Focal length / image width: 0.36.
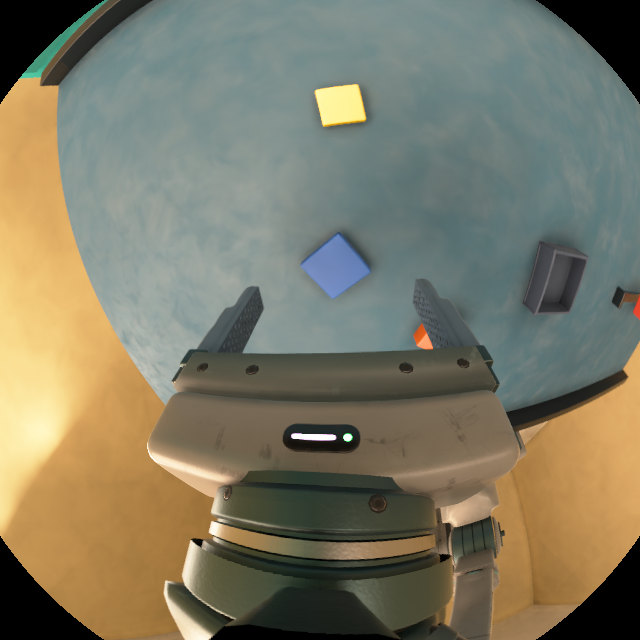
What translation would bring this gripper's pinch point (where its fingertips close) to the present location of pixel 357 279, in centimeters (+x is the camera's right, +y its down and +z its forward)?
(2.2, -1.8, 4.2)

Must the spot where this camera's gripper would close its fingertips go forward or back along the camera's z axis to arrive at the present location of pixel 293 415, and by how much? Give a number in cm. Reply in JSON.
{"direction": "back", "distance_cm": 10.4}

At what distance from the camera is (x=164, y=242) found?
0.203m

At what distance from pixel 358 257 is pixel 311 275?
45 mm

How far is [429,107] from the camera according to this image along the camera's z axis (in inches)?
4.61

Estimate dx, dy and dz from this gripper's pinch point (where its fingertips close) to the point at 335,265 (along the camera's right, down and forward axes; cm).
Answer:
(0.2, -2.9, 3.6)

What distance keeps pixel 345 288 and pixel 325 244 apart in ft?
0.148

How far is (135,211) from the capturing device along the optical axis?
18.1 centimetres

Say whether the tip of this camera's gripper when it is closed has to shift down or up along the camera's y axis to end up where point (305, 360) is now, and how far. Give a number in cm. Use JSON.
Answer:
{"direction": "down", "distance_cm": 3.2}

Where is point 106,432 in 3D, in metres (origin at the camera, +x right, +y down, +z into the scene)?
(-1.847, 0.973, 1.233)

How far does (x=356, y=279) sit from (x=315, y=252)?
1.72 inches

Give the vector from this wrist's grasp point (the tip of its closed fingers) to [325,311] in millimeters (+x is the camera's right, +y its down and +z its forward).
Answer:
(-6, 10, 76)

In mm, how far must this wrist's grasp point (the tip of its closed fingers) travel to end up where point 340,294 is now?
64

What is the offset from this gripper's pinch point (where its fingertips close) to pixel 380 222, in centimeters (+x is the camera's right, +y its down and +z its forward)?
(4.0, -6.5, 2.0)

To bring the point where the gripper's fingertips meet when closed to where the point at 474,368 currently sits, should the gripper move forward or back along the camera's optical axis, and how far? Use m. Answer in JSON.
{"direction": "back", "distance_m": 0.099}

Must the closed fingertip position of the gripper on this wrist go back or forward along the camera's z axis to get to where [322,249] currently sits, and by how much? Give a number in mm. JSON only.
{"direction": "forward", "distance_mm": 29}

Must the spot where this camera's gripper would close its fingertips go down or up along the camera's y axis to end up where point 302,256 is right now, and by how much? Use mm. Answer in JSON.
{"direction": "up", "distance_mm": 39}

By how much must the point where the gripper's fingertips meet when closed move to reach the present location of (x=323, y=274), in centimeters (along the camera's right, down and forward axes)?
(-0.9, -2.2, 4.2)

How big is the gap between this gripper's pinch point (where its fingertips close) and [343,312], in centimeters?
7.7

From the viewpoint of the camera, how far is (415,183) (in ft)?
0.521
